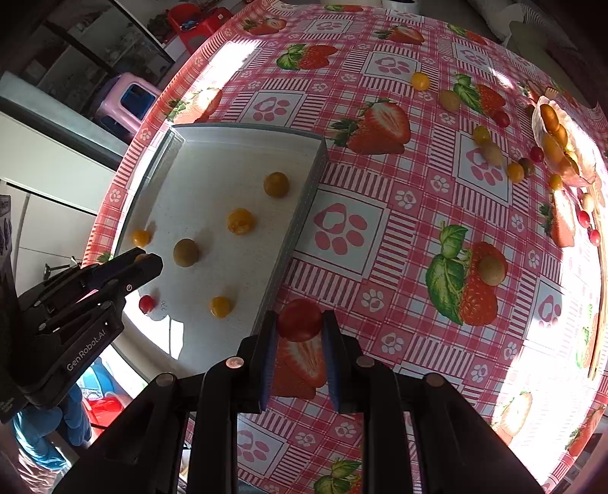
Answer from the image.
Scanning this photo from top to bottom, which do you reach first, the orange fruit at (241, 222) or the red tomato at (300, 319)? -> the orange fruit
A robot must accept the correct claim about distance to the camera. Which does it accept: the red tomato at (300, 319) is nearer or the orange fruit at (241, 222) is nearer? -> the red tomato is nearer
